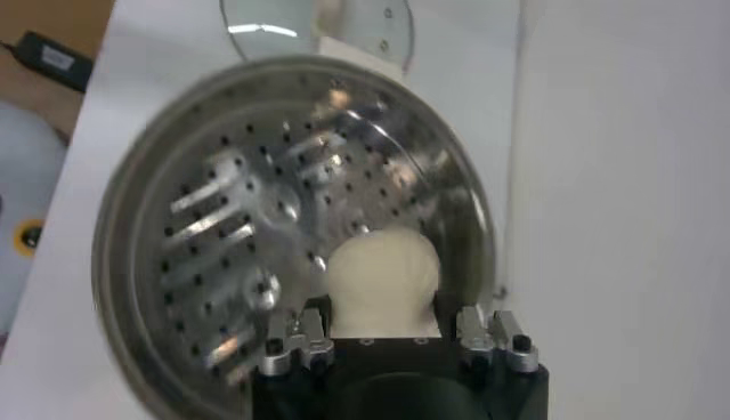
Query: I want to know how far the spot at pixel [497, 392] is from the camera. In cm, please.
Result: 14.0 centimetres
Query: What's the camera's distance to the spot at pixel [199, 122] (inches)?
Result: 11.8 inches
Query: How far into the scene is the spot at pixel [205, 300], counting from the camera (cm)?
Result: 30.5 centimetres
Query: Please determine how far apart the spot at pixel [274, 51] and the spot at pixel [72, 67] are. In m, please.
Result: 0.933 metres
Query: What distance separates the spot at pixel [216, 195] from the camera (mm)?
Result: 320 millimetres
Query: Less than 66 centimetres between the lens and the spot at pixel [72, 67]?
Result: no
